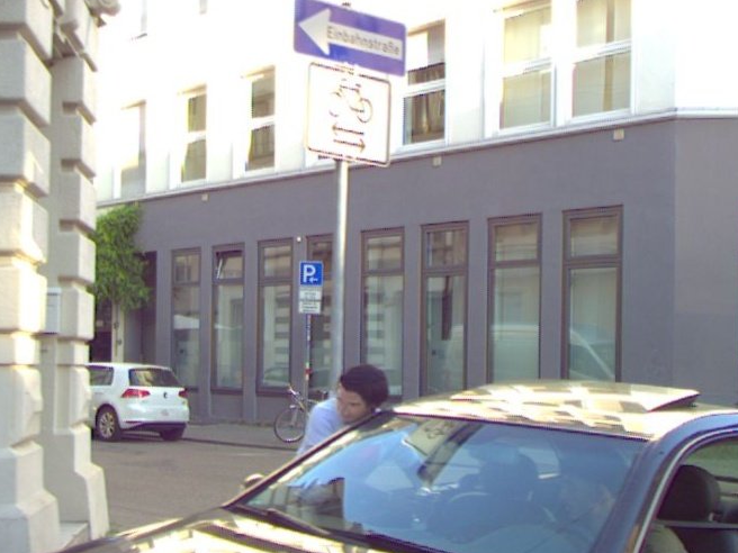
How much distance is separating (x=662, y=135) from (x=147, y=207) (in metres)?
12.6

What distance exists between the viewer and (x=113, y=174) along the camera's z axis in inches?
1083

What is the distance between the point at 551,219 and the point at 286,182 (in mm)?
6269

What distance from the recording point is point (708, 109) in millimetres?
18323

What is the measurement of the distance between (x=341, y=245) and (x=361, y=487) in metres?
19.1

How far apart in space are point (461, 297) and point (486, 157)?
255cm

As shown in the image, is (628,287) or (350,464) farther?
(628,287)

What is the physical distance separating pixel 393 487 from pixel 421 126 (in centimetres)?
2279

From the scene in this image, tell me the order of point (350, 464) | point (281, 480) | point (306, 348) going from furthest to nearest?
point (306, 348) > point (350, 464) > point (281, 480)

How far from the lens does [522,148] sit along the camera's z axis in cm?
2009

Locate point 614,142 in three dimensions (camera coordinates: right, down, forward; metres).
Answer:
(3.80, -2.04, 18.97)

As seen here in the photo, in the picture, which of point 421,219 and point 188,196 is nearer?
point 421,219

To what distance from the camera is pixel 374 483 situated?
4.44 meters

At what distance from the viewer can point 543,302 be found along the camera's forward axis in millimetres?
19655

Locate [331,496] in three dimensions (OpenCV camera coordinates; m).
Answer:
(-0.16, 0.89, 4.71)

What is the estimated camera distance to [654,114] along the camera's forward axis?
1857cm

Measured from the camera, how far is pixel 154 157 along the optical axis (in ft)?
86.9

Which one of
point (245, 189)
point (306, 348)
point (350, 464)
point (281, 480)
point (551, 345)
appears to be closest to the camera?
point (281, 480)

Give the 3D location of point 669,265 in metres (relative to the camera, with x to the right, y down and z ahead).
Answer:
(4.60, -0.13, 18.67)

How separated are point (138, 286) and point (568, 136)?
456 inches

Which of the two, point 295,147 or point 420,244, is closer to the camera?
point 420,244

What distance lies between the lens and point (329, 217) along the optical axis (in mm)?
22811

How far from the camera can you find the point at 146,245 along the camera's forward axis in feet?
86.9
